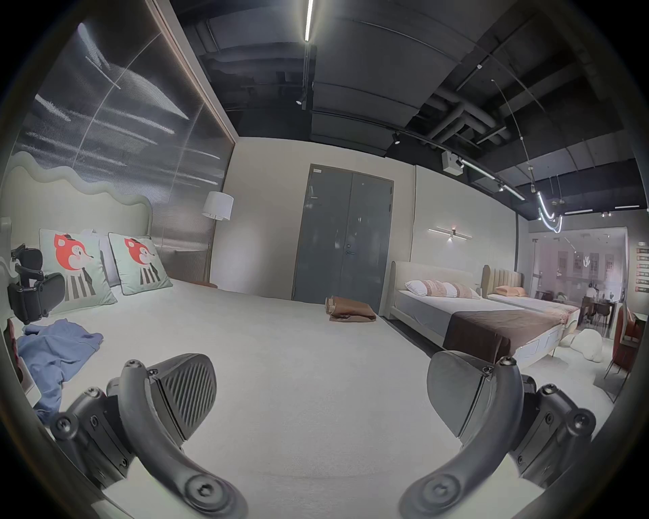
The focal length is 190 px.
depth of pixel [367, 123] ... 2.2 metres
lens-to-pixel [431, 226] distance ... 3.1 metres
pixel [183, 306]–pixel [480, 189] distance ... 5.3 metres
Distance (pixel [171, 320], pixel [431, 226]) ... 3.7 metres
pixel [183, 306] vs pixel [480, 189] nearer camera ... pixel [183, 306]
